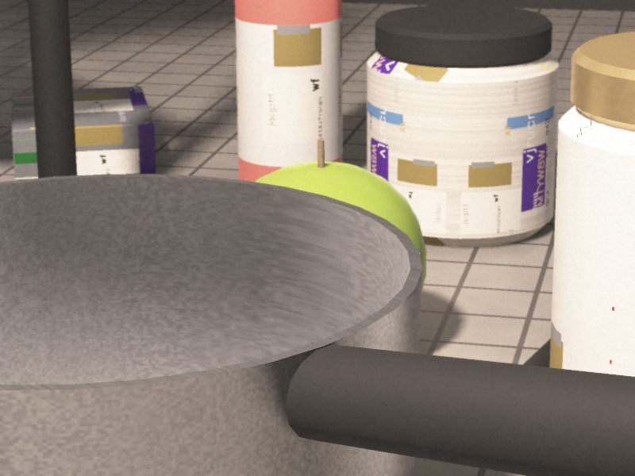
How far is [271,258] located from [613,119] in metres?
0.128

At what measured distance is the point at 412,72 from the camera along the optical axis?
0.733m

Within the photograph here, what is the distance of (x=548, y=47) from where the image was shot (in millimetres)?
746

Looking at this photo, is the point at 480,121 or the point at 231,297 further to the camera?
the point at 480,121

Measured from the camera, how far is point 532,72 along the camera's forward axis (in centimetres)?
73.5

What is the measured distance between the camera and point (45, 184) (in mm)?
509

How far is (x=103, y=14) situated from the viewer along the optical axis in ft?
4.337

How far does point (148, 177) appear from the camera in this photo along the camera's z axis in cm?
51.1

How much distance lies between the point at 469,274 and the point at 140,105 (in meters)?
0.260

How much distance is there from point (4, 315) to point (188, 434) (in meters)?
0.167

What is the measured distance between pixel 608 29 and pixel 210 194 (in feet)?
2.592

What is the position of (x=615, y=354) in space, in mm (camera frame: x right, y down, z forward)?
(76, 30, 430)

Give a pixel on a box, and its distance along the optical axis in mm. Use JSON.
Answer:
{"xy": [99, 132], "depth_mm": 862}

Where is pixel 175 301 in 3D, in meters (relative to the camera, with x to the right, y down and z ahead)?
(-0.044, 0.019, 0.521)

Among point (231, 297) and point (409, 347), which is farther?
point (231, 297)

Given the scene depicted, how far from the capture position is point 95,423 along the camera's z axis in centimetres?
35.6

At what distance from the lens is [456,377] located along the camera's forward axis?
1.119 feet

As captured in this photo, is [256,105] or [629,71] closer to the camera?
[629,71]
